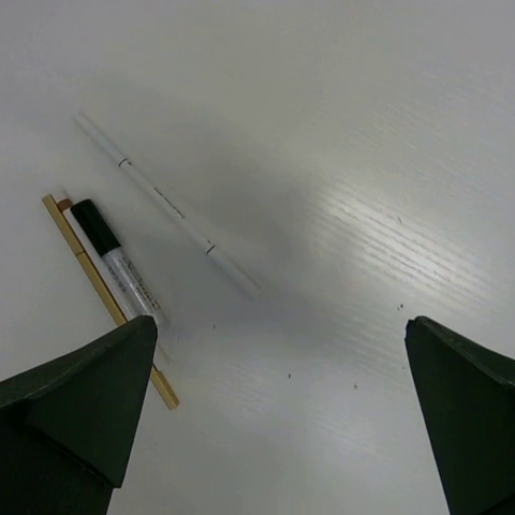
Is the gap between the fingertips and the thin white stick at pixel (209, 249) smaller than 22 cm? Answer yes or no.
yes

